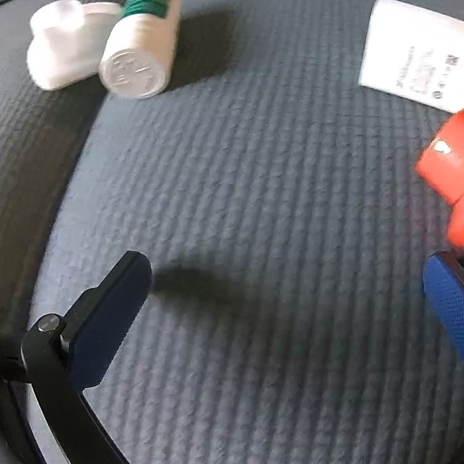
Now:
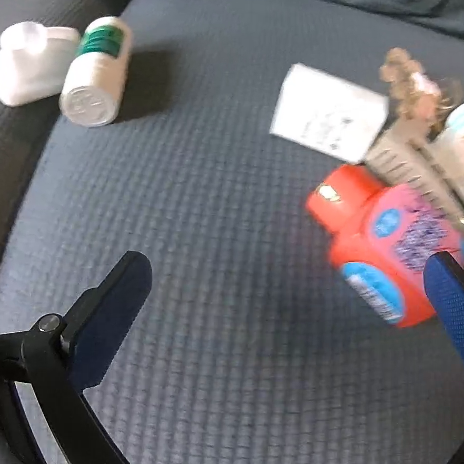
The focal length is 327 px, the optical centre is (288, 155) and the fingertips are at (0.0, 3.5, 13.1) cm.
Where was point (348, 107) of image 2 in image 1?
[451, 43]
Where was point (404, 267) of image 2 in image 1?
out of view
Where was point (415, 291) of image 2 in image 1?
out of view
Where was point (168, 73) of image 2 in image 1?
[226, 34]
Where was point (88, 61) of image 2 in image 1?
[129, 24]
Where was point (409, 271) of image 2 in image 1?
out of view
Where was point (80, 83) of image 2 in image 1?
[121, 47]
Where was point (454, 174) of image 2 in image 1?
out of view
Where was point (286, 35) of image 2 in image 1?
out of view
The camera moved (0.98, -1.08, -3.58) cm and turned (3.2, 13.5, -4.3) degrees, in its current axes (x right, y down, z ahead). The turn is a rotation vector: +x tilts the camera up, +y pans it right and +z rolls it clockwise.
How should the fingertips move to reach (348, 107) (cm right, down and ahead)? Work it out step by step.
Match in image 1: (451, 43)
Lens distortion: too large to triangulate
Estimated depth ≈ 17.6 cm
Right of the camera = (x − centre x) × depth ÷ focal length = (348 − 288) × 17.6 ÷ 327 = 3.2 cm
Down from the camera = (y − centre y) × depth ÷ focal length = (107 − 155) × 17.6 ÷ 327 = -2.6 cm
From the fingertips = (right, down, depth) − fingertips = (3.2, -2.6, 17.6) − (0.0, 3.5, 13.1) = (3.2, -6.1, 4.5) cm
Between the fingers? no
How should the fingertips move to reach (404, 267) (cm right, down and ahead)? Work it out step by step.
Match in image 1: out of view, so can't triangulate
Estimated depth ≈ 13.0 cm
Right of the camera ≈ 5.1 cm
Down from the camera ≈ 4.9 cm
From the fingertips = (right, down, depth) − fingertips = (5.1, 4.9, 13.0) − (0.0, 3.5, 13.1) = (5.1, 1.4, -0.1) cm
Between the fingers? no
